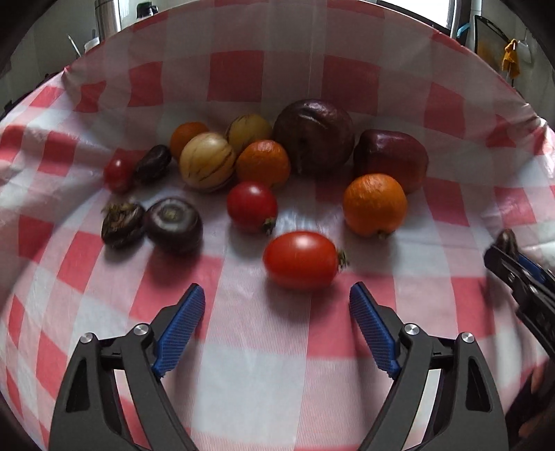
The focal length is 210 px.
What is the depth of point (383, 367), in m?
0.063
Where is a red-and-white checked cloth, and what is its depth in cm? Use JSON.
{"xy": [278, 370], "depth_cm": 9.6}
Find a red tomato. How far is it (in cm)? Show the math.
Location: (251, 202)
Opposite edges: (249, 232), (254, 182)
Size in pixels = √((254 − 249)² + (232 − 182)²) = 50 px
Actual size ≈ 3.2 cm
Depth = focal length × actual size ÷ size in pixels = 210 × 3.2 ÷ 50 = 13.4 cm
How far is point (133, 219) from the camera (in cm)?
13.0
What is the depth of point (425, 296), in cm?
11.8
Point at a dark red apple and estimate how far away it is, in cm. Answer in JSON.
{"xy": [315, 132], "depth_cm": 13.6}
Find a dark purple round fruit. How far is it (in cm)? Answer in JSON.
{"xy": [172, 223], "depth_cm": 11.9}
